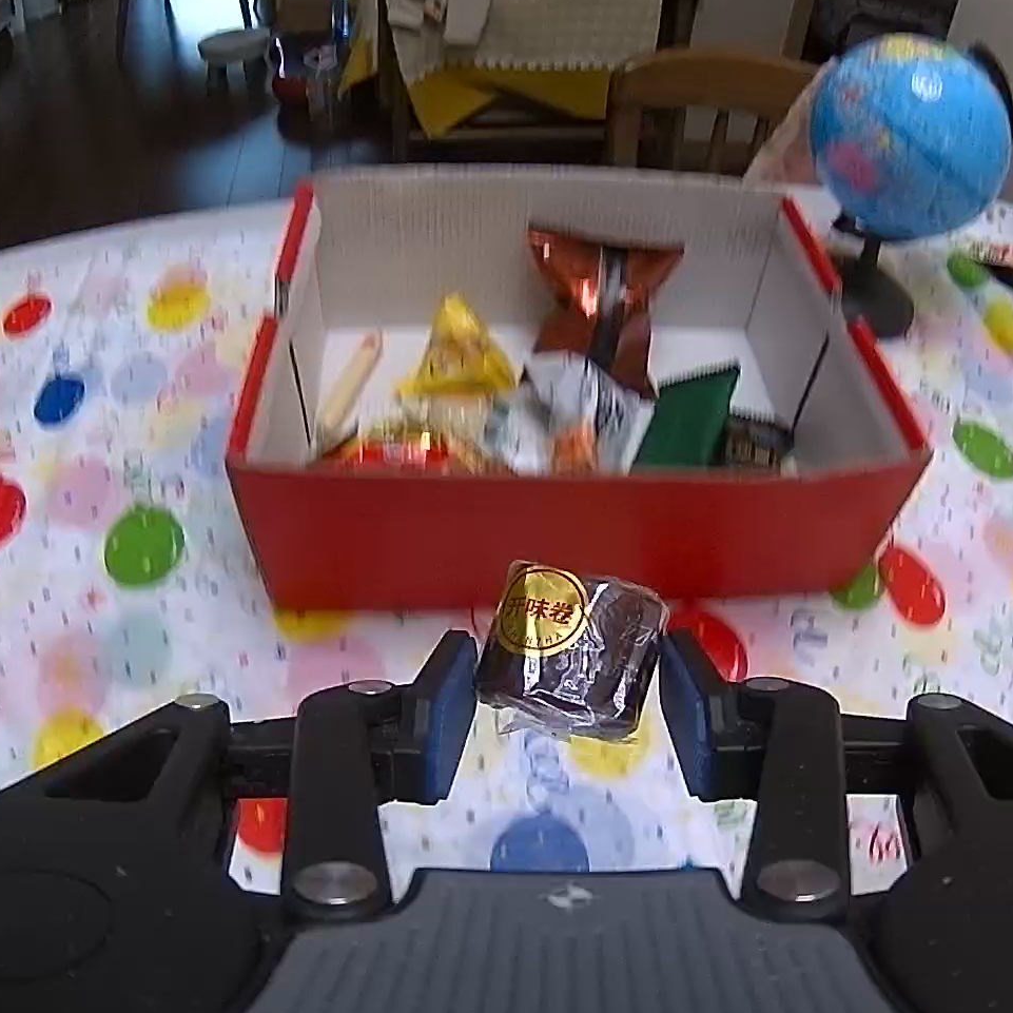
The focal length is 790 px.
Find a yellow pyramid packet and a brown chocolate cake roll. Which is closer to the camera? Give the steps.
Yellow pyramid packet: pixel (461, 355), depth ≈ 43.1 cm
Brown chocolate cake roll: pixel (571, 650), depth ≈ 14.4 cm
Comparison: 14.4 < 43.1
Closer: brown chocolate cake roll
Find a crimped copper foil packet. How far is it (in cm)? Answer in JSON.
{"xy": [603, 297], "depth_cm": 43.0}
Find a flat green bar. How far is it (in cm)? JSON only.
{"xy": [687, 419], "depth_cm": 42.3}
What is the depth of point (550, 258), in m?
0.437
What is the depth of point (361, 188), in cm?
41.2
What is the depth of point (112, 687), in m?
0.307
